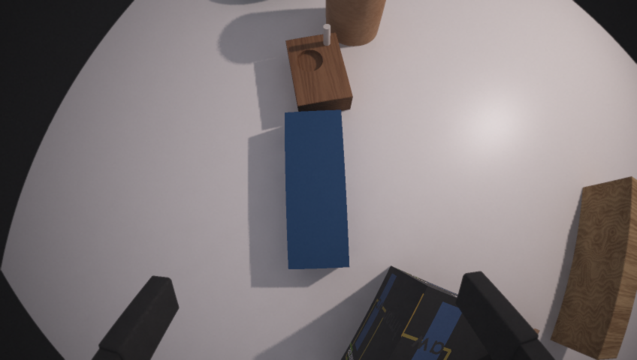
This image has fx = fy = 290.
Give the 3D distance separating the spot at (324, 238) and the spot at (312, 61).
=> 15.0 cm
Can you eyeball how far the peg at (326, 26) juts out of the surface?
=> 2.4 cm
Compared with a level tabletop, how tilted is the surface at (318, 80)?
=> 0°
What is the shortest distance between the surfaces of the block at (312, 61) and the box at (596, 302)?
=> 28.4 cm
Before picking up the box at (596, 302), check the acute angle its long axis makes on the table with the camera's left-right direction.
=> 73°
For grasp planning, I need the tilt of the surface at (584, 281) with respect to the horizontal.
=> 90°
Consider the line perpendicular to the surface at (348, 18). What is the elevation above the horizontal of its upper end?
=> 0°
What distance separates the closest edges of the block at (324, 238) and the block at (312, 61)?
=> 0.5 cm
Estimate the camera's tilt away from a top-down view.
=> 9°
